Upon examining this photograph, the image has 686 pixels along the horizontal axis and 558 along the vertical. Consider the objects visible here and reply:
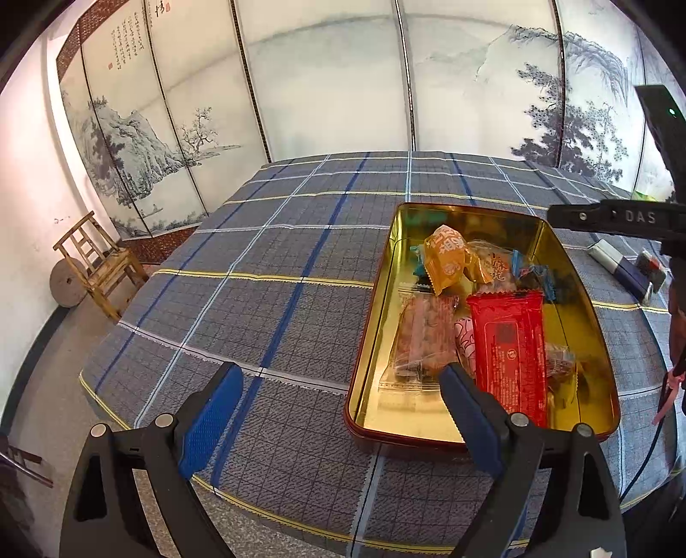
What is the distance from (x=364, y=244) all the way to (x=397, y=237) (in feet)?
0.17

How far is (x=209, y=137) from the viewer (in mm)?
836

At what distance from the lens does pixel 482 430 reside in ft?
0.22

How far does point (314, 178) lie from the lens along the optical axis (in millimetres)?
507

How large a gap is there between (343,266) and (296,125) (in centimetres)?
70.0

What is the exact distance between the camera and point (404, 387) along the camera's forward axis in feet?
0.57

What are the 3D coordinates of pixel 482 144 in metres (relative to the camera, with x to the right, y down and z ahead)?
(0.432, -0.448, 0.631)

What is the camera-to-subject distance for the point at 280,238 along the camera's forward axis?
0.35 m

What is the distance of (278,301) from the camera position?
0.26 m

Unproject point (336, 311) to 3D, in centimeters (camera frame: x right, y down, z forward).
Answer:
(-0.5, 1.8, 24.1)

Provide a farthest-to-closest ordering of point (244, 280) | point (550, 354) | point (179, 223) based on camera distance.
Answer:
point (179, 223) → point (244, 280) → point (550, 354)

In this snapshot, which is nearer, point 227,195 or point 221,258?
point 221,258

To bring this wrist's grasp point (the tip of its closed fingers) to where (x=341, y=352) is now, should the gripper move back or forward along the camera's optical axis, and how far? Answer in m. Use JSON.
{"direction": "forward", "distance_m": 0.078}

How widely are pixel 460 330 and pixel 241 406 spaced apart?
0.18 metres

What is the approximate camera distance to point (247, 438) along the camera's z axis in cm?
16.2

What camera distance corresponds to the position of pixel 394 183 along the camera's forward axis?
1.422 ft

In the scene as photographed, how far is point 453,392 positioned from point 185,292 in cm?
32.4

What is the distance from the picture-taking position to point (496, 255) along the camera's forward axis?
0.24 meters

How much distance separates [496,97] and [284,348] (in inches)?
32.96

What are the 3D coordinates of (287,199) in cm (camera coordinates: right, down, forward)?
(-9.8, -16.7, 45.0)

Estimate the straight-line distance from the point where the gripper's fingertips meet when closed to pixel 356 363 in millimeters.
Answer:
15

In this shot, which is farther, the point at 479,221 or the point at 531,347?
the point at 479,221

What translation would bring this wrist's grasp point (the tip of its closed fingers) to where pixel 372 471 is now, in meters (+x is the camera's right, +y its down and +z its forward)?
(0.020, 0.079, 0.008)

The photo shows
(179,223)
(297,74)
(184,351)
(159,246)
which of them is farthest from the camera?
(159,246)

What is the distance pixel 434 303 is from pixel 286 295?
0.475 feet

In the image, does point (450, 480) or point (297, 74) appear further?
point (297, 74)

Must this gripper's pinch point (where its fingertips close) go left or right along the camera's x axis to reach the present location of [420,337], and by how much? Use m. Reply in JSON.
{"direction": "right", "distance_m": 0.056}
